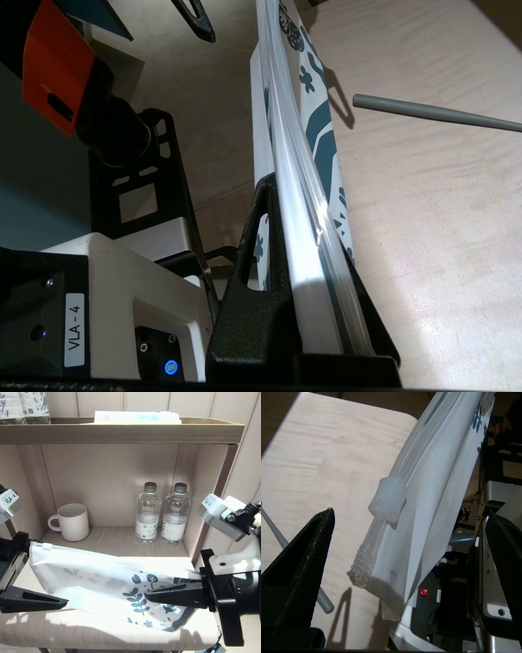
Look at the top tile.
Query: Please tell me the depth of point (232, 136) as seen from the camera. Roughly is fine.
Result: I'd estimate 1.34 m.
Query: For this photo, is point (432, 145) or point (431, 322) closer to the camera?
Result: point (431, 322)
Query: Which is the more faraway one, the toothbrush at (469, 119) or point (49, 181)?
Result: Point (49, 181), I'd say.
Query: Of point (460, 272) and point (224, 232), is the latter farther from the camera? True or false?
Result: true
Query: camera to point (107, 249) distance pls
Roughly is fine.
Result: Close to 0.25 m.
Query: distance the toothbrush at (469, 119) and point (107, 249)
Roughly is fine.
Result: approx 0.30 m
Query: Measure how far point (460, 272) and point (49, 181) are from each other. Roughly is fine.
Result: Somewhere around 1.07 m.
